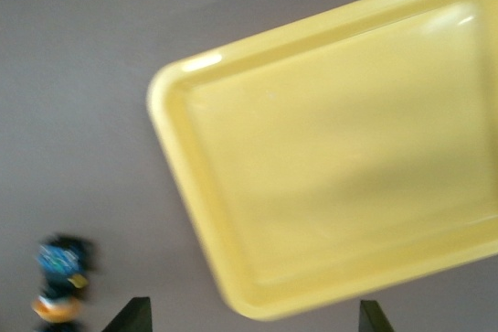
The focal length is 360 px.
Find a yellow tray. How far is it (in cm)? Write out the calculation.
Location: (357, 148)
Endpoints: (326, 11), (415, 277)
Size in pixels = √((415 - 326)² + (277 - 11)²) = 280 px
Real size ≈ 26.5 cm
Depth = focal length × real size / size in pixels = 360 × 26.5 / 280 = 34.1 cm
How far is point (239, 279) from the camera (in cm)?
36.4
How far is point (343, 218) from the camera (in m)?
0.37
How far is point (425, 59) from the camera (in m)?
0.33
